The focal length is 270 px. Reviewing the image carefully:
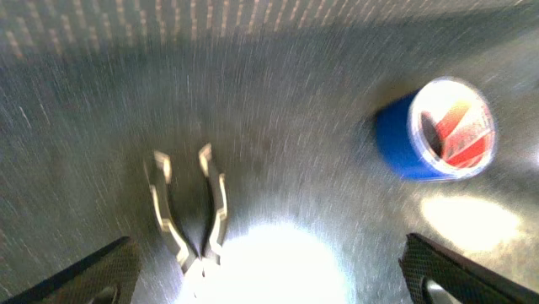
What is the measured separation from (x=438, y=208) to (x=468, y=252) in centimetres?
5.6

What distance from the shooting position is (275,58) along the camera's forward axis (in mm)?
293

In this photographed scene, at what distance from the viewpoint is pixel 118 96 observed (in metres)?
0.24

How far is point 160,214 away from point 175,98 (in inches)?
4.23

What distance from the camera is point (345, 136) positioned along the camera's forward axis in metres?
0.30

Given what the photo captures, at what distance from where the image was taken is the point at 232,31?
0.25 metres

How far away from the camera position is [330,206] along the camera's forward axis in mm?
273

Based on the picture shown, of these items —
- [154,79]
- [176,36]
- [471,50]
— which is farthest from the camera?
[471,50]

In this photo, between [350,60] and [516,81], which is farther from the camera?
[516,81]

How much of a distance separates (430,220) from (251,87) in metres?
0.24

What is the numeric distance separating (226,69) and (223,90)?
0.02 m

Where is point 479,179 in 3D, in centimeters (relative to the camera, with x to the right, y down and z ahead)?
(26.3, 3.3, 32.9)

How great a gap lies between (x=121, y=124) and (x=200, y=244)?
0.13m

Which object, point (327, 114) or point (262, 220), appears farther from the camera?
point (327, 114)

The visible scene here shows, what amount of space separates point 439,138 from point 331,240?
0.617 feet

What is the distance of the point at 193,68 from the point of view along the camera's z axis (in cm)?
26.9

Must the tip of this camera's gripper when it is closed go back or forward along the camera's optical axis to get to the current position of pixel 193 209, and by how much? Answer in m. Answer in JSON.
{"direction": "forward", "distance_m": 0.142}

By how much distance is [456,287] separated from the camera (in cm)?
6.6

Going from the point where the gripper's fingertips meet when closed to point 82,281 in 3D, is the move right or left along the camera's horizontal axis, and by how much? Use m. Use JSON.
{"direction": "left", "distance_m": 0.050}

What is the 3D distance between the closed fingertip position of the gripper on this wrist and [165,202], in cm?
15.8

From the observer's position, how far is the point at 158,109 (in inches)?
9.88

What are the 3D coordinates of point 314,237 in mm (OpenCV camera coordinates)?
(49, 81, 261)

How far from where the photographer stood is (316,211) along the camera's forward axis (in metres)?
0.27

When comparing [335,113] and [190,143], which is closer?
[190,143]

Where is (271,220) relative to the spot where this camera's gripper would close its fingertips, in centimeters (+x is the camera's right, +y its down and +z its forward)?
(0.7, 2.7, 15.7)

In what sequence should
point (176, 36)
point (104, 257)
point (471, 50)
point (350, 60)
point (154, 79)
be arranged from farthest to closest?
point (471, 50) → point (350, 60) → point (154, 79) → point (176, 36) → point (104, 257)

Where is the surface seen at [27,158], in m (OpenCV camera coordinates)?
(-0.189, 0.004, 0.216)
